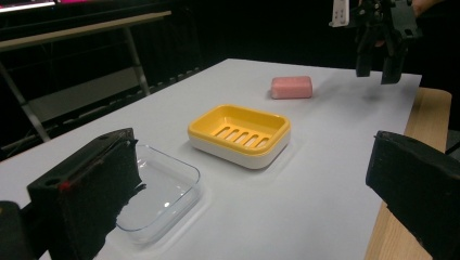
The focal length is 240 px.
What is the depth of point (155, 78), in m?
2.306
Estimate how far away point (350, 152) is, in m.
0.304
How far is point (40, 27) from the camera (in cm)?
135.5
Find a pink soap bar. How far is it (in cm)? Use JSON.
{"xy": [290, 87], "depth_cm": 44.3}
